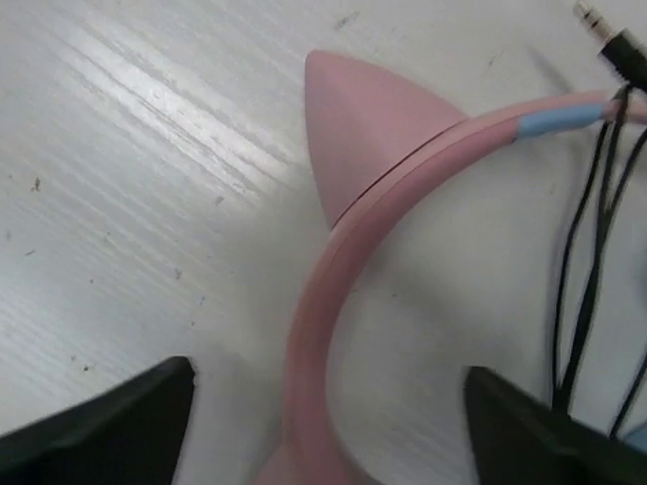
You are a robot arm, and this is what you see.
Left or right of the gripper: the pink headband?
right
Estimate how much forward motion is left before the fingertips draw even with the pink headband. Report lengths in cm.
6.8 cm
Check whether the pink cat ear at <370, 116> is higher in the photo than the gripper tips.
yes
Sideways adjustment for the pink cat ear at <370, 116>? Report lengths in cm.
right: 1.3 cm
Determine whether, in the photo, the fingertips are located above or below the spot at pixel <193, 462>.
above
